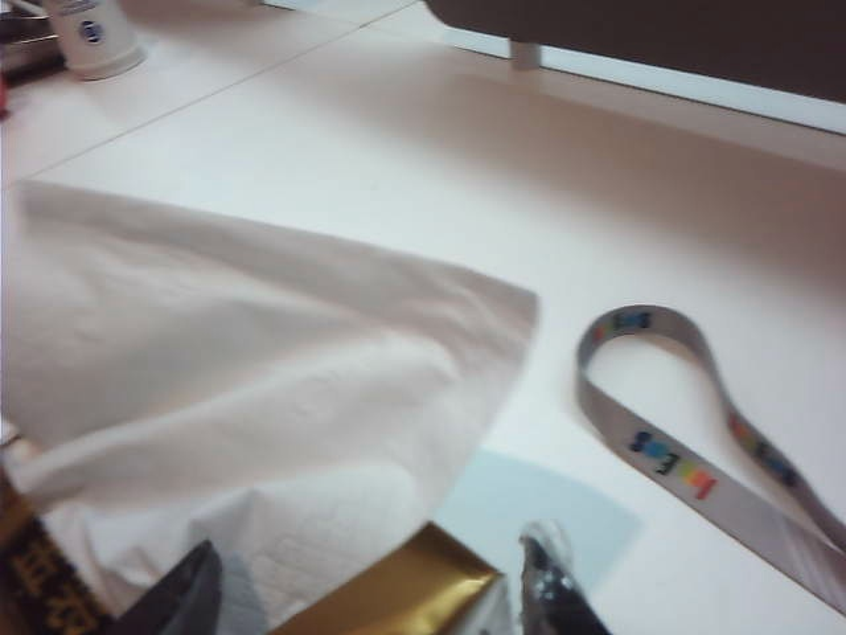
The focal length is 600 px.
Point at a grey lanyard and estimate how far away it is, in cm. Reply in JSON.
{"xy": [807, 558], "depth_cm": 16.9}
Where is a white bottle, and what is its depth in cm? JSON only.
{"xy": [98, 42], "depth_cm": 56.2}
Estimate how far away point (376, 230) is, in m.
0.32
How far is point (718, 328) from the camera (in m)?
0.24
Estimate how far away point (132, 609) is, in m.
0.08
